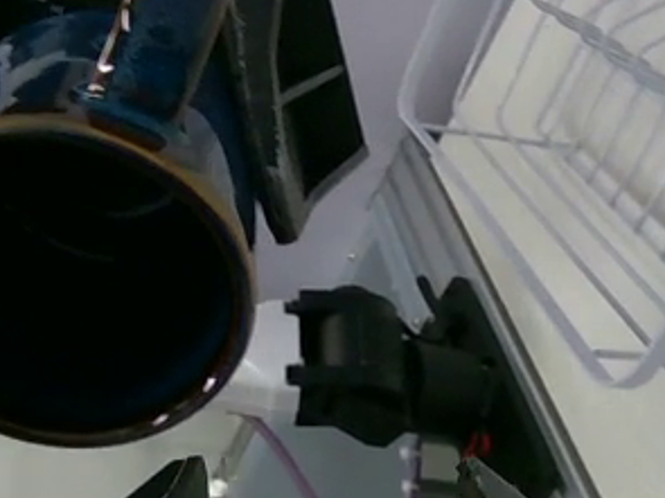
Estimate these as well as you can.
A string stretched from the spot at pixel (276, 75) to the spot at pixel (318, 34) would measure 2.9 centimeters.
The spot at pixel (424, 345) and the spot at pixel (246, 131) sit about 41.1 centimeters from each other.
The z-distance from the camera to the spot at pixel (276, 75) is 19.4 centimeters.
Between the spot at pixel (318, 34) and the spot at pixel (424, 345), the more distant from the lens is the spot at pixel (424, 345).
